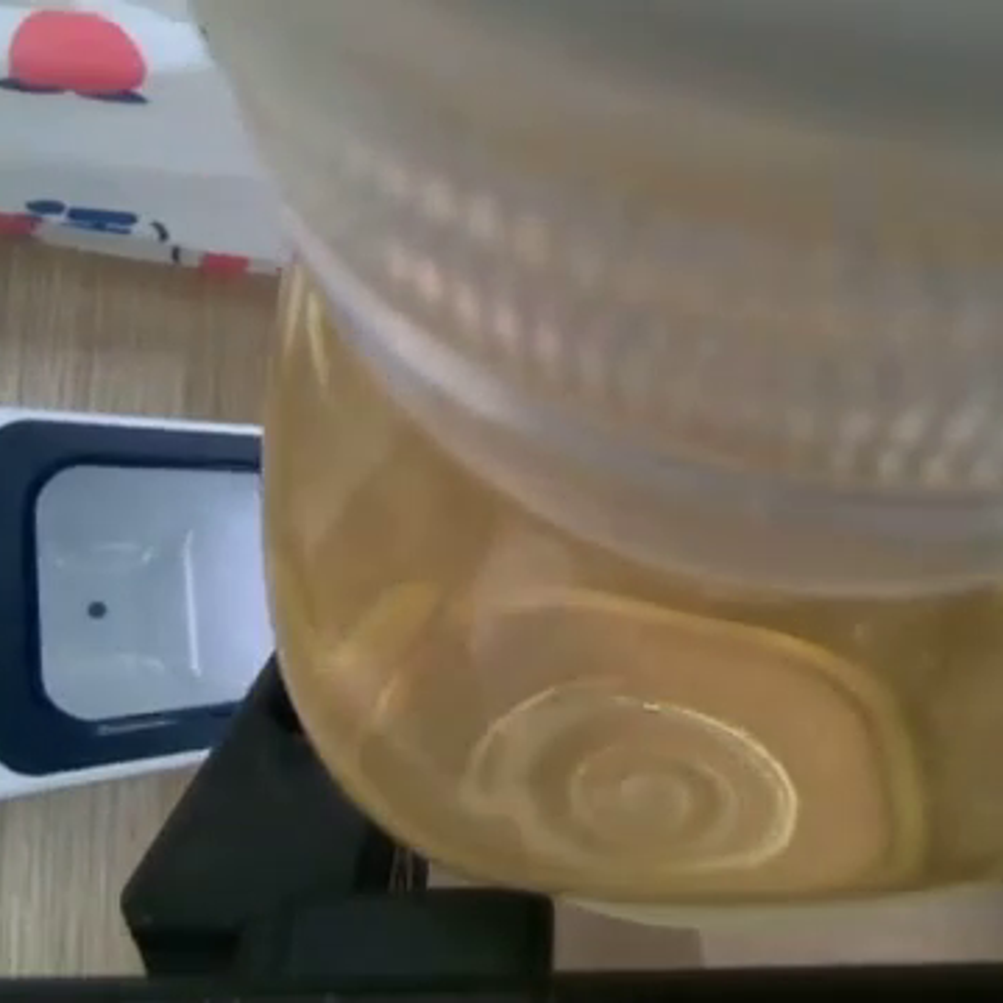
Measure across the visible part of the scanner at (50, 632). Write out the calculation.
True span ≈ 9.3 cm
Edge pixels: (50, 413), (50, 789)
Span in pixels = 789 - 413 = 376 px
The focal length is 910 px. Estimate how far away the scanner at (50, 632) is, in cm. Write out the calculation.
Distance from the camera = focal length · true span / span in pixels = 910 · 9.3 / 376 = 22.5 cm
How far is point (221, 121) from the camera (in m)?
0.233
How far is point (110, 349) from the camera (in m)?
0.311
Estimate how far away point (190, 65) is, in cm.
22.2
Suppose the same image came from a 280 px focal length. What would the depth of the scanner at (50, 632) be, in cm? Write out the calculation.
Distance from the camera = focal length · true span / span in pixels = 280 · 9.3 / 376 = 6.9 cm
